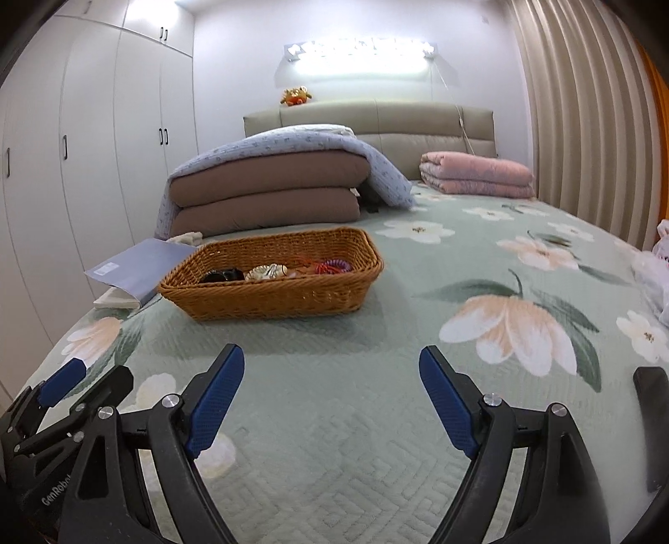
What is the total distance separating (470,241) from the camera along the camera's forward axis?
1.678 feet

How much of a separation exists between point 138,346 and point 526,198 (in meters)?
1.680

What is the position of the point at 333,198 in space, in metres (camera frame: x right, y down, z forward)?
(0.001, -0.226, 0.705)

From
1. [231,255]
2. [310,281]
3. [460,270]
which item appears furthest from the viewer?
[231,255]

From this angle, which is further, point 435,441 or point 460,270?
point 460,270

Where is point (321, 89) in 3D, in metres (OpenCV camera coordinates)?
(-0.091, -1.430, 1.559)

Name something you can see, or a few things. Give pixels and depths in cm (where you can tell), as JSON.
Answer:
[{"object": "jewelry", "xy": [268, 272]}, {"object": "wicker basket", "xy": [272, 297], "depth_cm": 27.9}, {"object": "bed", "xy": [376, 419], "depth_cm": 17.5}]

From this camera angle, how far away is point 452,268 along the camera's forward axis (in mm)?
397

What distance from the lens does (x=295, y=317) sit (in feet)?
1.012

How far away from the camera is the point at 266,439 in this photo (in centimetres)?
16.4

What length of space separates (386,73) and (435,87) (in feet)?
1.293

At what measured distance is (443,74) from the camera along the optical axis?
1.407 m

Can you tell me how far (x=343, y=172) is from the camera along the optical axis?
0.691 m

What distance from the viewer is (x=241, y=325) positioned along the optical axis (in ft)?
0.983

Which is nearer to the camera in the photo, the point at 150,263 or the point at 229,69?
the point at 150,263

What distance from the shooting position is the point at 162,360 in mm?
242

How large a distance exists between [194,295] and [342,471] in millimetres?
234

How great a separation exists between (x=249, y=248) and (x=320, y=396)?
0.987 feet
